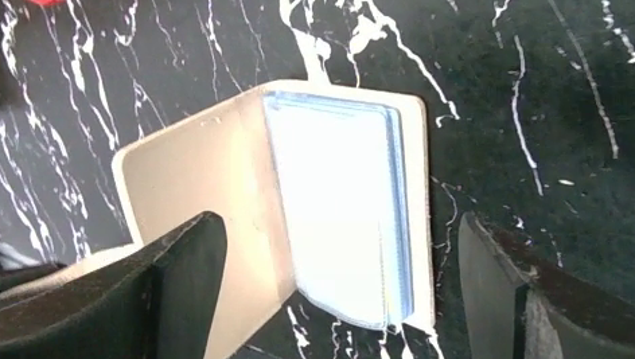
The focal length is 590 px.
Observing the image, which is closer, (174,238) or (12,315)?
(12,315)

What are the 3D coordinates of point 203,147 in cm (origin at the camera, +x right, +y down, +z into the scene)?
(-4.4, -1.3, 23.5)

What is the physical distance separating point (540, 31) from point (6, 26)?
41.0 cm

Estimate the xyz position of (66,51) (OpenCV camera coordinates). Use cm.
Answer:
(-16.3, -8.4, 39.3)

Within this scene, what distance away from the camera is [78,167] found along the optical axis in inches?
18.09

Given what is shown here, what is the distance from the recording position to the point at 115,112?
381 millimetres

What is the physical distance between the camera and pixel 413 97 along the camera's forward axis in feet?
0.698

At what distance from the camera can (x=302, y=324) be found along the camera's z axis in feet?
1.088

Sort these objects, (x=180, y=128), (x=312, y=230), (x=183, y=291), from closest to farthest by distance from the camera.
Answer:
(x=183, y=291)
(x=180, y=128)
(x=312, y=230)

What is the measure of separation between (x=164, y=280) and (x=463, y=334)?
0.174 metres

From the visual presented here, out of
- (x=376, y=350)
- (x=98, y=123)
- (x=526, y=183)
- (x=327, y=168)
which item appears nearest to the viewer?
(x=526, y=183)

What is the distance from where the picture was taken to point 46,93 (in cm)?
44.5

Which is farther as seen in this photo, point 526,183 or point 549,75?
point 526,183

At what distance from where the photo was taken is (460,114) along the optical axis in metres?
0.202

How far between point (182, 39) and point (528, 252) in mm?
234

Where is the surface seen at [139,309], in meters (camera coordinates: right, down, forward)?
(-0.028, 0.020, 0.094)

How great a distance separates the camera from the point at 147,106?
35.0cm

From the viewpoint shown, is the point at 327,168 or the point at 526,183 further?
the point at 327,168

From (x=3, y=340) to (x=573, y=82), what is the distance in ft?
0.518

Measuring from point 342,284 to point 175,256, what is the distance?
166 millimetres

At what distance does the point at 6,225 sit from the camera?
26.23 inches

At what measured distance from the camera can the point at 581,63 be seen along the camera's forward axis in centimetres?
16.5

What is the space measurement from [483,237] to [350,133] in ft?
0.396
